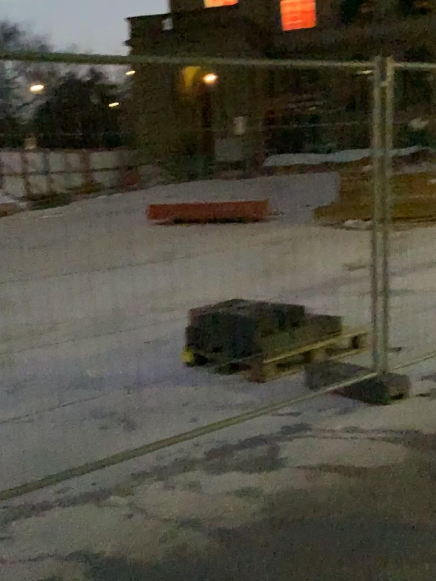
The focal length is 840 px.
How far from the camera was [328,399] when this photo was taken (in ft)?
15.5

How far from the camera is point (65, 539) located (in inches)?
132

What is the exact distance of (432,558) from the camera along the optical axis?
10.0ft

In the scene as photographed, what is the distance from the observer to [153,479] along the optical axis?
388cm

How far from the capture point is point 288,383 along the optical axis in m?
4.55

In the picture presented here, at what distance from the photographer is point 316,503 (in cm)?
359

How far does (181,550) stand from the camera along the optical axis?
3.21 m
